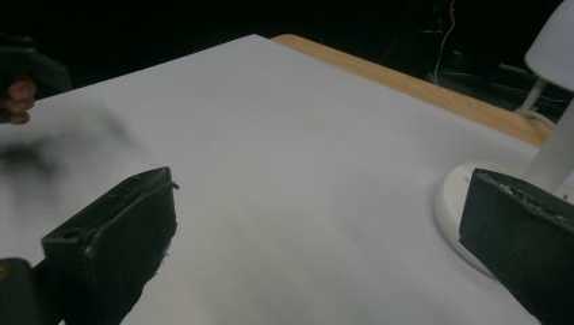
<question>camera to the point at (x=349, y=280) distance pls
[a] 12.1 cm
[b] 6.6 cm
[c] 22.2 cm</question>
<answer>c</answer>
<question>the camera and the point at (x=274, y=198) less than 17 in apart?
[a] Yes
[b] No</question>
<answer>a</answer>
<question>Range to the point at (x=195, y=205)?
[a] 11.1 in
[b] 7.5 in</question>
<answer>a</answer>
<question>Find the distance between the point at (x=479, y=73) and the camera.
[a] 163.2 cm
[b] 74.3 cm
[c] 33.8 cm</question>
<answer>a</answer>
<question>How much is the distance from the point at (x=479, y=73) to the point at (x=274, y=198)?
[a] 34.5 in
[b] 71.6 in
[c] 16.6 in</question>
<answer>b</answer>
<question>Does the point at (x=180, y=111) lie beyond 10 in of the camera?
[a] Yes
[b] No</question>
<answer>a</answer>
